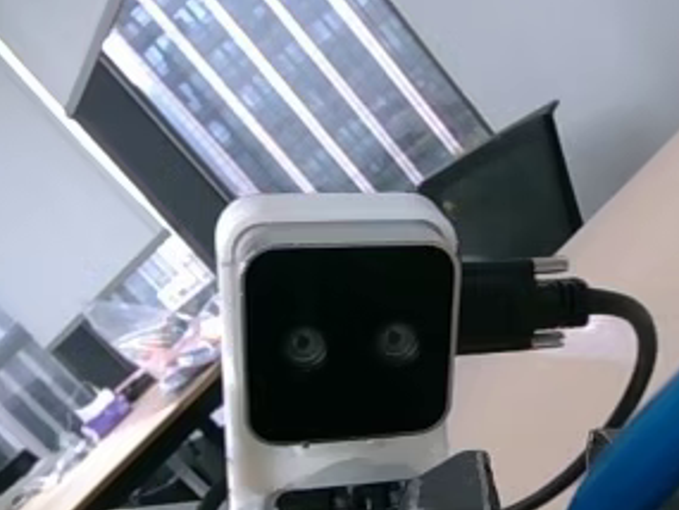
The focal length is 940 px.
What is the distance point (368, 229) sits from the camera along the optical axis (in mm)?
180

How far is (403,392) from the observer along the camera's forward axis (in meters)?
0.19

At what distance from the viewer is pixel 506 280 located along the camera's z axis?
7.91 inches

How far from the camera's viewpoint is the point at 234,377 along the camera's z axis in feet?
0.61

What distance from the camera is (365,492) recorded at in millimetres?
183

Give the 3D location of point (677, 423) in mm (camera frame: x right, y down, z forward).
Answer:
(20, 10, 54)

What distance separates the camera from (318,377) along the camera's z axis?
0.608ft

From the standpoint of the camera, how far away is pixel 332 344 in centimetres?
18.4

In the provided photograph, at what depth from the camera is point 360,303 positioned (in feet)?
0.60

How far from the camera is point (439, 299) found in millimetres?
184
